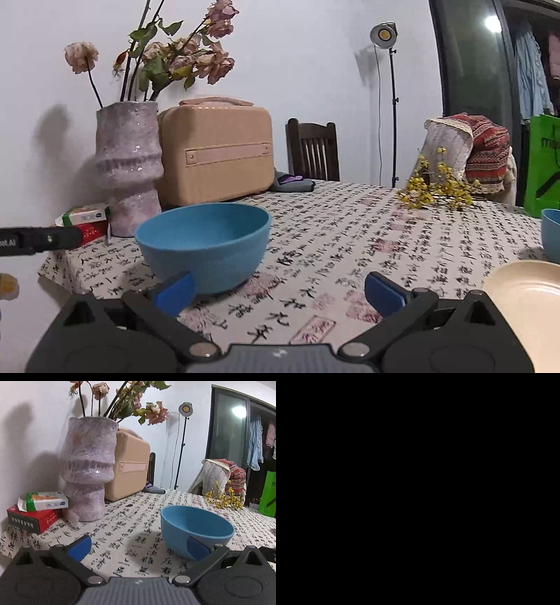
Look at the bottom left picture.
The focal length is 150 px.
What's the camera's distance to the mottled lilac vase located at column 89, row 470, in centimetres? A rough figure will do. Depth: 30 centimetres.
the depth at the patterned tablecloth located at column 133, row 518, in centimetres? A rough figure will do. It's 41 centimetres away.
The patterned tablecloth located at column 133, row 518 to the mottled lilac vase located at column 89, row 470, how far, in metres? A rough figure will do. roughly 0.18 metres
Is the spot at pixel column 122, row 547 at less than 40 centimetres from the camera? Yes
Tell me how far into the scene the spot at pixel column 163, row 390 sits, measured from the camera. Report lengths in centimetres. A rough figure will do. 140 centimetres or so.
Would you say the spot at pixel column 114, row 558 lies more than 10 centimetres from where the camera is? Yes
